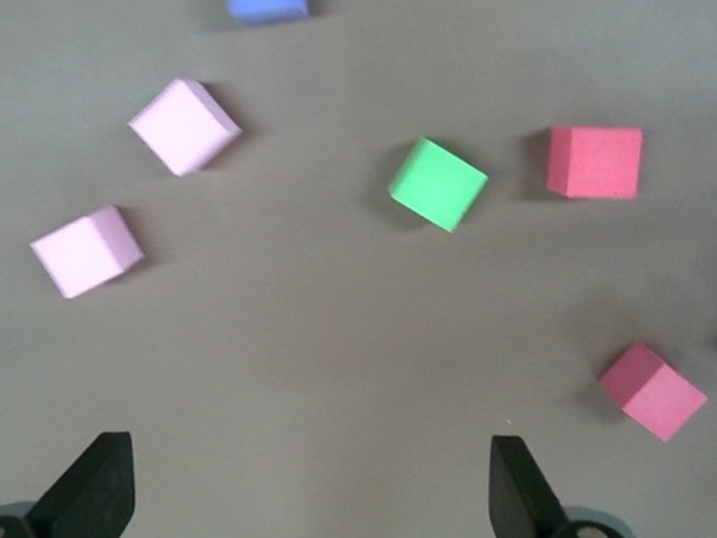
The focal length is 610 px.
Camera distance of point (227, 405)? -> Roughly 66.0 cm from the viewpoint.
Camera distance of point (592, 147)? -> Roughly 52.6 cm from the viewpoint.
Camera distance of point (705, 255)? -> Roughly 61.4 cm from the viewpoint.
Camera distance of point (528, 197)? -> Roughly 59.9 cm from the viewpoint.
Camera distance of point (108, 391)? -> Roughly 65.6 cm from the viewpoint.
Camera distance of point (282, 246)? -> Roughly 61.2 cm from the viewpoint.
